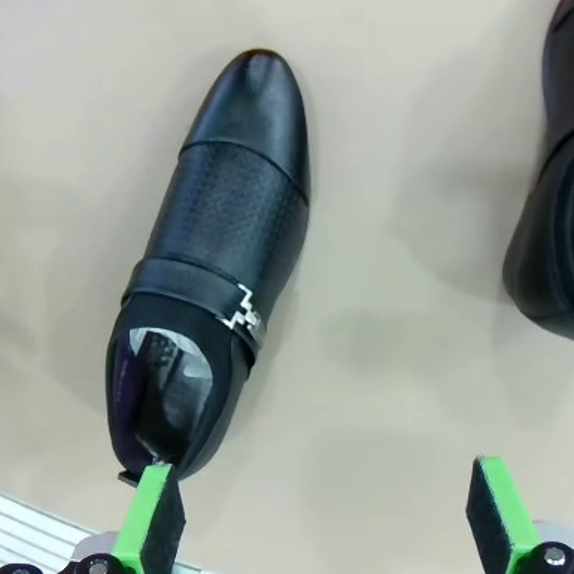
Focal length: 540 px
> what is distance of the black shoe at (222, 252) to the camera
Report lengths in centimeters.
About 29.0 centimeters
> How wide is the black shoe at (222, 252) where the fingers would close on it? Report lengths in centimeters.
About 8.3 centimeters
